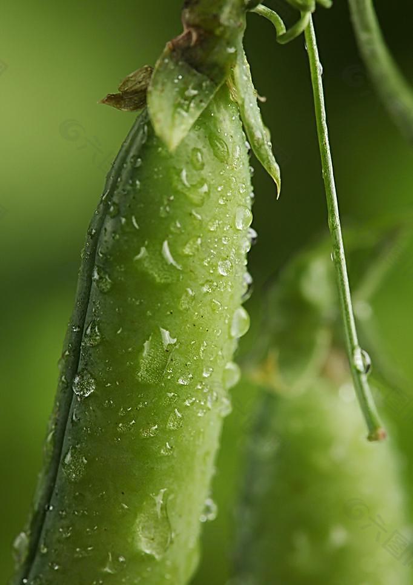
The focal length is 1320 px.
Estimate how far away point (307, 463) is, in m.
0.158
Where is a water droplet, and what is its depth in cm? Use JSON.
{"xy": [154, 527], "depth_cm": 11.8}
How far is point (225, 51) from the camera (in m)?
0.109
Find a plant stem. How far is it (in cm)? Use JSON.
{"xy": [338, 249], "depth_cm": 11.2}
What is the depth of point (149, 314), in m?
0.112
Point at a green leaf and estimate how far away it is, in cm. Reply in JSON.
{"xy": [253, 117], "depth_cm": 11.0}
